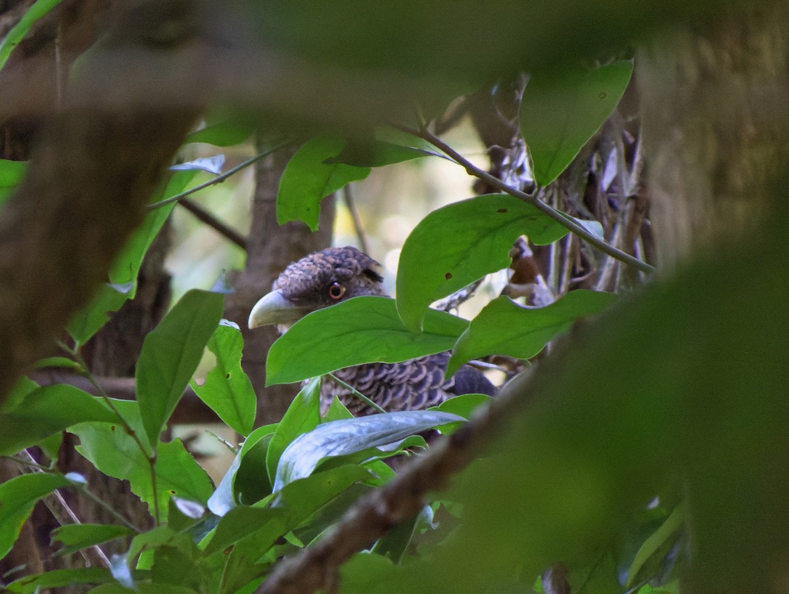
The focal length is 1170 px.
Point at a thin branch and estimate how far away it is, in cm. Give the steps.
Position in the image: (530, 199)
Endpoints: (398, 125), (651, 270)
Size in pixels = √((651 − 398)² + (270 − 125)²) = 292 px
Real size ≈ 17.1 cm
Depth = focal length × real size / size in pixels = 1170 × 17.1 / 292 = 68.5 cm
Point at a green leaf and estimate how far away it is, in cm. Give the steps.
Position in the image: (356, 339)
Endpoints: (269, 354), (466, 321)
Size in pixels = √((466 − 269)² + (354 − 321)²) = 200 px
Real size ≈ 12.6 cm
Depth = focal length × real size / size in pixels = 1170 × 12.6 / 200 = 73.7 cm
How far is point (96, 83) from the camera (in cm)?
53.4
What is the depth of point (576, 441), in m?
0.502
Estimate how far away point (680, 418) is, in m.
0.503
